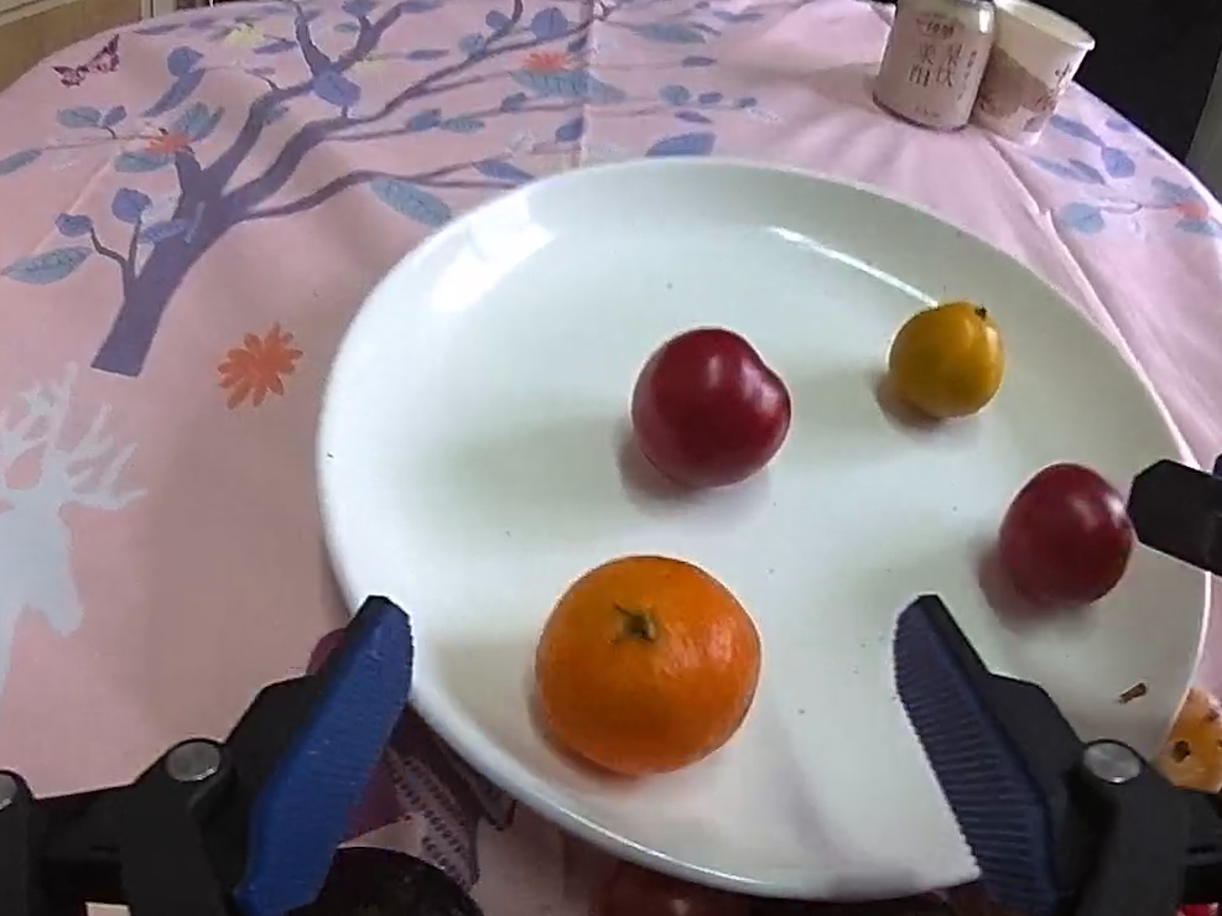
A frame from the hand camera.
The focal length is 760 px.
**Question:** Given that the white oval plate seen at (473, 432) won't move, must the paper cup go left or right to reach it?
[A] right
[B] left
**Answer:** B

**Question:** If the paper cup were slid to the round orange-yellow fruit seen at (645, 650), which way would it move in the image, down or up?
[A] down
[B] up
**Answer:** A

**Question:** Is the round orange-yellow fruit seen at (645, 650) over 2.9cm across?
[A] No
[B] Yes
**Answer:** B

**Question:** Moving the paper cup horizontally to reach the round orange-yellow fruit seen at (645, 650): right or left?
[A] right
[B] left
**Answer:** B

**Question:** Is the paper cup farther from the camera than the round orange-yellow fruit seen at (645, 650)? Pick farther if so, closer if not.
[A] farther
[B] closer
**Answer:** A

